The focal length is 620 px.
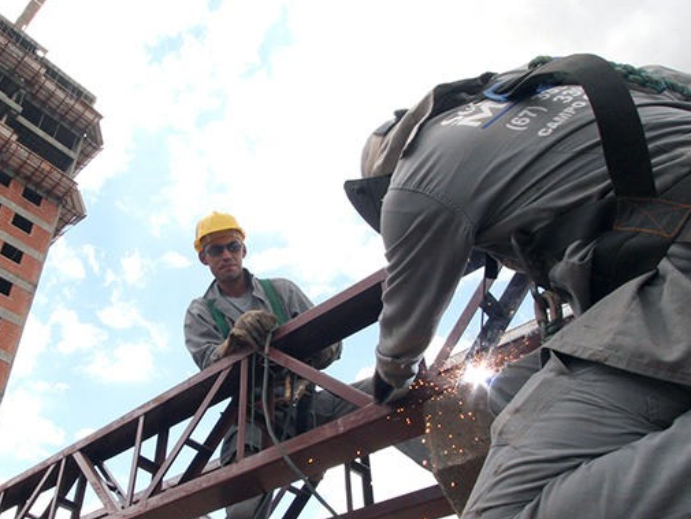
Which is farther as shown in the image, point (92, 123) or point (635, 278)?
point (92, 123)

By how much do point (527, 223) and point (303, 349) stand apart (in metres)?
2.46

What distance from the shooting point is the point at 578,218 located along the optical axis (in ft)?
6.08

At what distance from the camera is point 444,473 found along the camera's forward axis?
256 cm

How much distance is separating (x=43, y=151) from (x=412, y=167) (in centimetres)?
4165

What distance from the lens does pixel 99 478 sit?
193 inches

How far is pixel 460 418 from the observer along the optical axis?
264cm

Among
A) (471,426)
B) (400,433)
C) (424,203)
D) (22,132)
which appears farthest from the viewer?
(22,132)

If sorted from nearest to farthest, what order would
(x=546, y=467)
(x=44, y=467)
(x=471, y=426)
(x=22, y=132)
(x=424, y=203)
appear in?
1. (x=546, y=467)
2. (x=424, y=203)
3. (x=471, y=426)
4. (x=44, y=467)
5. (x=22, y=132)

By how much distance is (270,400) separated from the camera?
12.9 feet

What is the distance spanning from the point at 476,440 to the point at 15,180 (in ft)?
123

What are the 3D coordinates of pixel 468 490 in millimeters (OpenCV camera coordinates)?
(489, 953, 2561)

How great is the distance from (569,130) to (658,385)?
790 mm

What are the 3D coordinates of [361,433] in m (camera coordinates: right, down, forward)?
(0.08, 0.97, 3.41)

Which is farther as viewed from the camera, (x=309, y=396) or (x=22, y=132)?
(x=22, y=132)

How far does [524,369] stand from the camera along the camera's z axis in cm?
219

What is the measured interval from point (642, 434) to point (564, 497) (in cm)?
23

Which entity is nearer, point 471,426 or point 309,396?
point 471,426

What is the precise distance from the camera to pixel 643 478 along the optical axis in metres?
1.23

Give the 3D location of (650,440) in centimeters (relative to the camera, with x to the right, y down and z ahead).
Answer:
(58, 36, 129)

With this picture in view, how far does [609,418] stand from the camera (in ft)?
4.64

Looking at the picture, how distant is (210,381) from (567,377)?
3291 mm

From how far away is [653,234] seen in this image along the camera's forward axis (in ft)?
5.28
